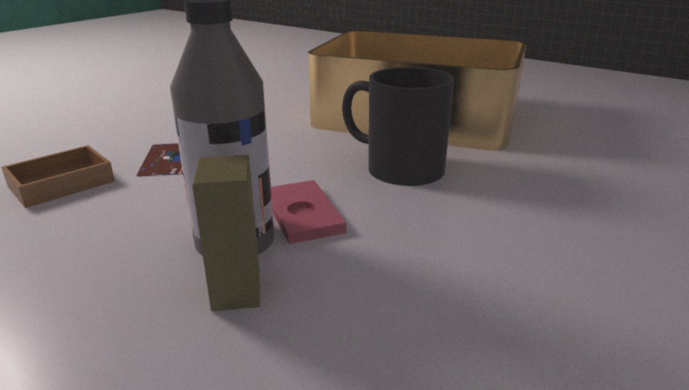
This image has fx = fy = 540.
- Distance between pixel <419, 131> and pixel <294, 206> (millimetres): 134 millimeters
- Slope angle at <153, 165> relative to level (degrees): 0°
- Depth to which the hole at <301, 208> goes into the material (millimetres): 6 millimeters
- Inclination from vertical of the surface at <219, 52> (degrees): 27°
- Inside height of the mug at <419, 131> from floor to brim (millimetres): 89 millimeters
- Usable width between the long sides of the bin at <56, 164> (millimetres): 53 millimeters
